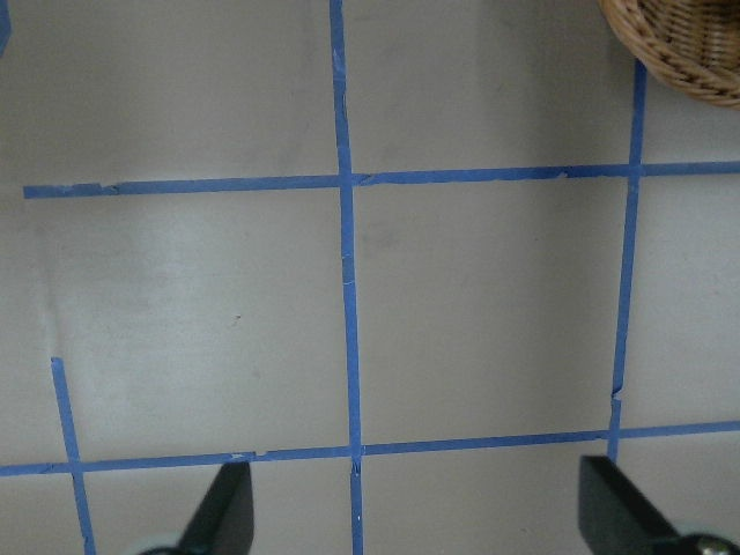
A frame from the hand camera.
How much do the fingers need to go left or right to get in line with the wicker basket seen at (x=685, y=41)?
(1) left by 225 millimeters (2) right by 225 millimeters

(2)

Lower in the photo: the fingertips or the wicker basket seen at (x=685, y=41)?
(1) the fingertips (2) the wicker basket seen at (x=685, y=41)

(1)

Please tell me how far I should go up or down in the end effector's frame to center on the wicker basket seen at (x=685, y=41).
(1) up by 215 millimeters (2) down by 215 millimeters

(1)

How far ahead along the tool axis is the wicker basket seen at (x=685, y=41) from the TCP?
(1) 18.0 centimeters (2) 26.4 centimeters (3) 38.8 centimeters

(2)

